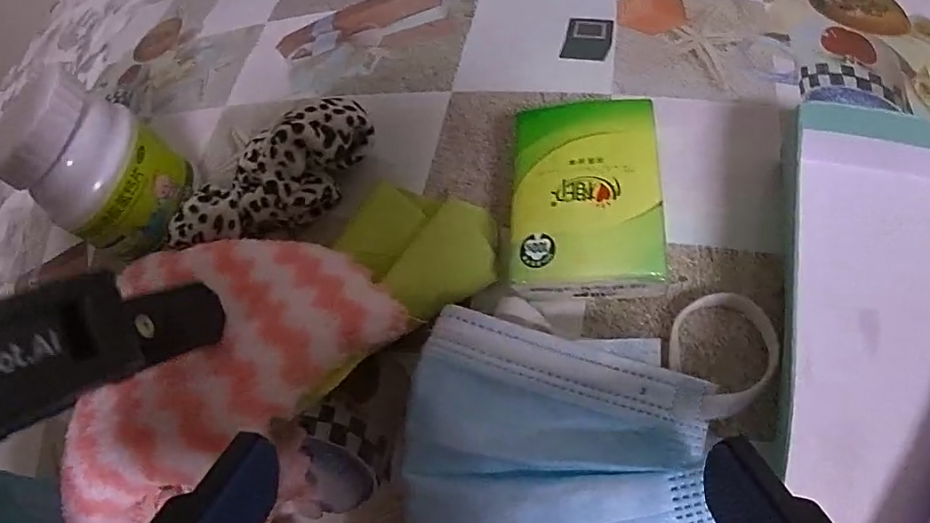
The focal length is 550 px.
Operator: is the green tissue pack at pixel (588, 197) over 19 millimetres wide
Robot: yes
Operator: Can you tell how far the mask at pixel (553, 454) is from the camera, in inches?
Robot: 5.4 inches
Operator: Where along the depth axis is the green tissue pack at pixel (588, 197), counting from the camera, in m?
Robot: 0.163 metres
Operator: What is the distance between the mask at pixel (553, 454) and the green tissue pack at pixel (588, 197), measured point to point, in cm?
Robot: 7.6 centimetres
